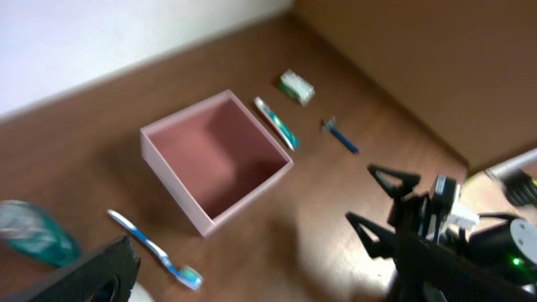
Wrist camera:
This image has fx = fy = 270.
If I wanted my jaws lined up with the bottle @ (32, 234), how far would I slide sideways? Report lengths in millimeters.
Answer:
left: 255 mm
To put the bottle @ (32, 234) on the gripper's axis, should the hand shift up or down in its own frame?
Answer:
down
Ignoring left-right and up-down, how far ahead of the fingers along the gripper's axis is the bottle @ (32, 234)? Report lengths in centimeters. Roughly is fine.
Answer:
roughly 15 cm
